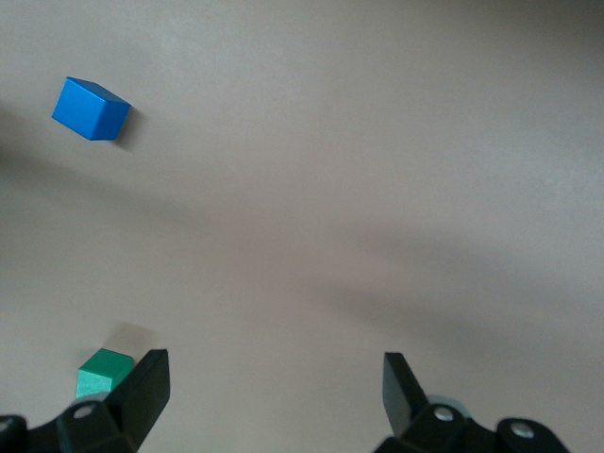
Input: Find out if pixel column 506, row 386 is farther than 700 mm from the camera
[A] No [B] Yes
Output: A
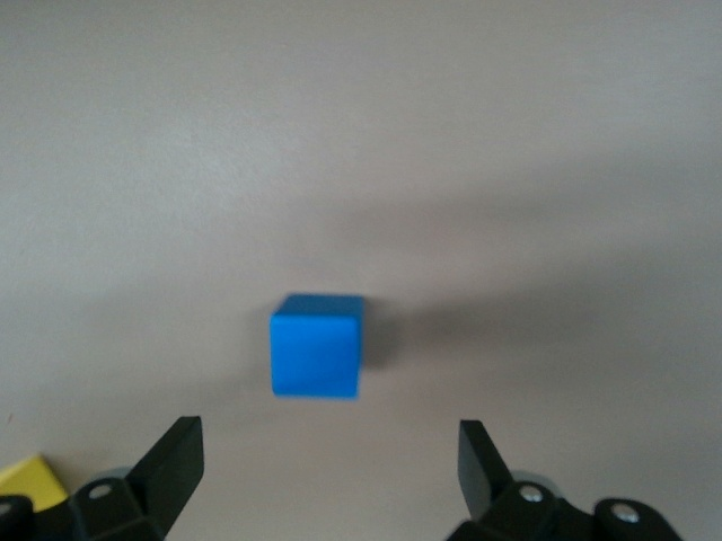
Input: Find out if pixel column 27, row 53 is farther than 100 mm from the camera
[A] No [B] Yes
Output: B
